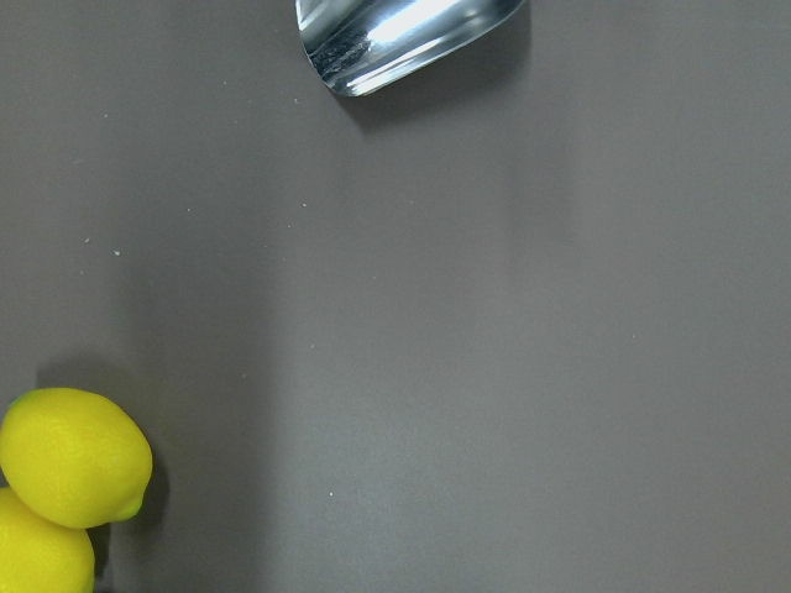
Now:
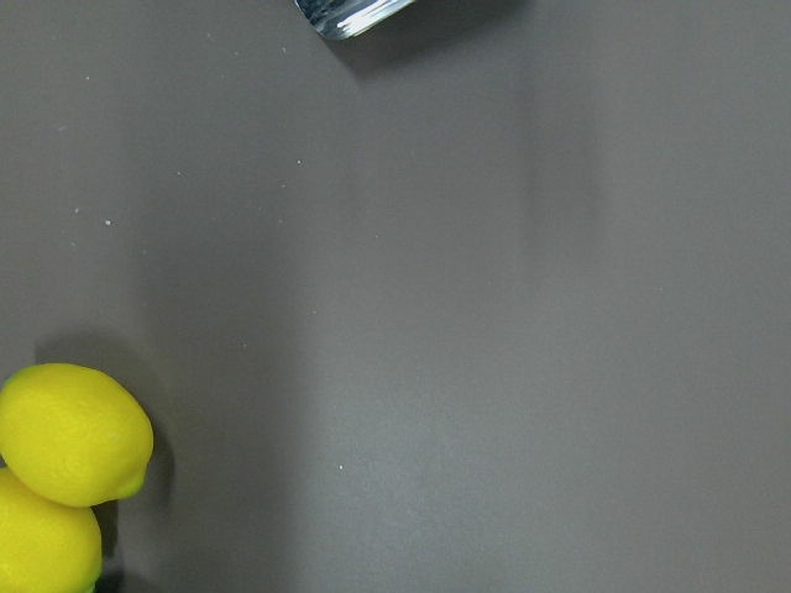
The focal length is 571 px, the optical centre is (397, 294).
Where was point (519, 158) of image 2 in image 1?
[509, 211]
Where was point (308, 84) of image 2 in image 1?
[316, 133]
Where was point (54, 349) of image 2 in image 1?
[57, 372]
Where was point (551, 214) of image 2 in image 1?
[536, 263]
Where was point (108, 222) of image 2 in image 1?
[117, 253]
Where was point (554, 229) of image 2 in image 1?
[538, 277]
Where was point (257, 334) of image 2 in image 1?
[256, 364]
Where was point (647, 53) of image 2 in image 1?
[626, 123]
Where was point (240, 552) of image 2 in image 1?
[228, 576]
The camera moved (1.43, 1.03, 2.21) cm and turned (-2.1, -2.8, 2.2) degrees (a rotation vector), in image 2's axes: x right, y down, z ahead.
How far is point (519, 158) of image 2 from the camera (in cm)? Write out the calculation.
In image 1: (509, 211)
Lens distortion: small
Without the rotation = (509, 211) rotated by (2.1, 2.8, -2.2) degrees = (535, 184)
Disparity in y = 184 - 158 = 26 px
Pixels from centre = 184 - 294 = -110 px
Depth = (focal length * move down - pixels from centre * move ahead) / disparity = (571 * 1.03 - (-110) * 2.21) / 26 = (588.13 - (-243.1)) / 26 = 831.23 / 26 = 32.0 cm
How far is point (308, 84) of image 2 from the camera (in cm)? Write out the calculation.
In image 1: (316, 133)
Lens distortion: small
Without the rotation = (316, 133) rotated by (2.1, 2.8, -2.2) degrees = (337, 114)
Disparity in y = 114 - 84 = 30 px
Pixels from centre = 114 - 294 = -180 px
Depth = (focal length * move down - pixels from centre * move ahead) / disparity = (571 * 1.03 - (-180) * 2.21) / 30 = (588.13 - (-397.8)) / 30 = 985.93 / 30 = 32.9 cm
